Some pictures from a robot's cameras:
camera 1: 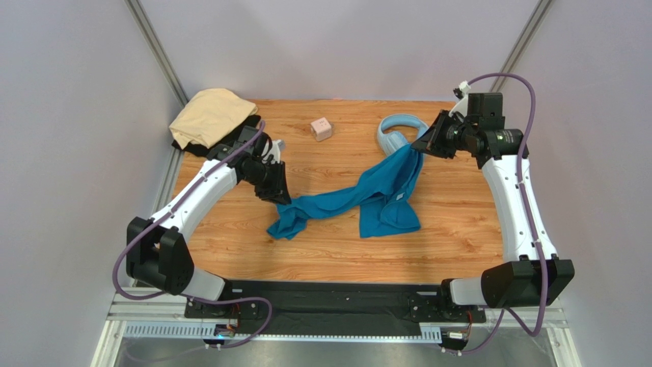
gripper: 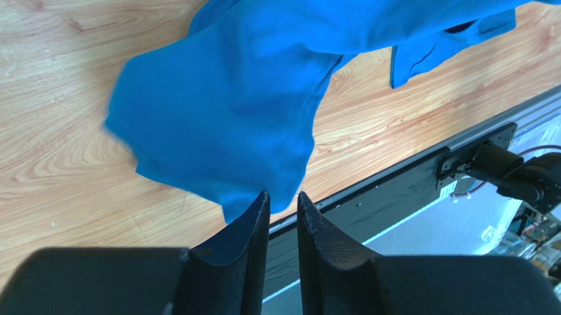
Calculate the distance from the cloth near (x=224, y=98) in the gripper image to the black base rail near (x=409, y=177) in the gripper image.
35.2 cm
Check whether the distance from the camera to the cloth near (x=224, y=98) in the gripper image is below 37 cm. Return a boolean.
true
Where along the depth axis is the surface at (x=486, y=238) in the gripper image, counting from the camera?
84.3 cm
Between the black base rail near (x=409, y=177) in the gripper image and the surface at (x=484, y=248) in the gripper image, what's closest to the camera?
the black base rail near (x=409, y=177) in the gripper image
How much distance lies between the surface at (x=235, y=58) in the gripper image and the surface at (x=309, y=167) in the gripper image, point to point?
17.0 cm
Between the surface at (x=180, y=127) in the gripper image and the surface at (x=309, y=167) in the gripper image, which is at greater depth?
the surface at (x=309, y=167) in the gripper image
